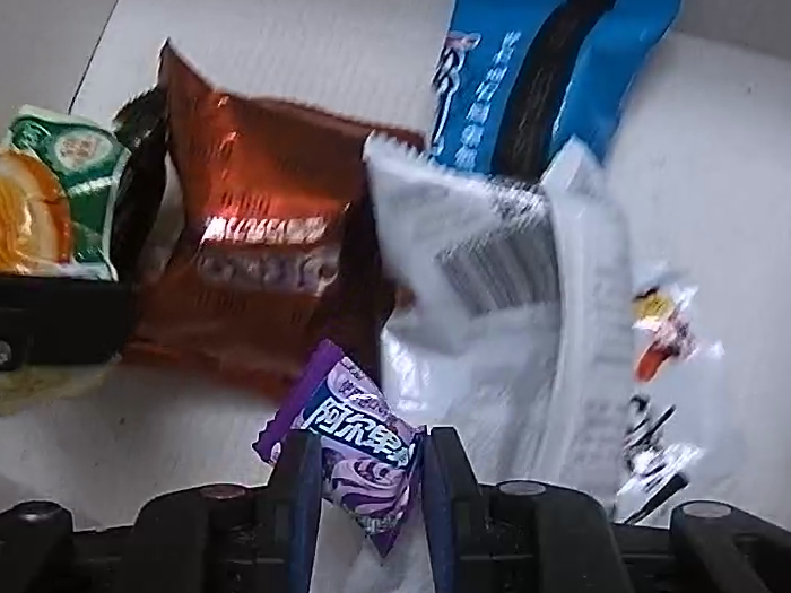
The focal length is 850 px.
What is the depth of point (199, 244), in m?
0.20
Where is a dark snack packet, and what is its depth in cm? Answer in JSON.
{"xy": [275, 258], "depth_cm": 20.6}
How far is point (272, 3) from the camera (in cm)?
28.4
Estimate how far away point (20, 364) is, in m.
0.14
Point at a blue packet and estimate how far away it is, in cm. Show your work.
Pixel: (538, 64)
Endpoints: (437, 67), (629, 88)
Size in the image = √((629 − 437)² + (88 − 67)²) = 193 px
Physical size ≈ 5.4 cm
Distance from the camera = focal length × physical size ÷ size in the image = 850 × 5.4 ÷ 193 = 23.8 cm
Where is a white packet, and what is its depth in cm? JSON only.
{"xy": [506, 345], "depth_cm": 17.8}
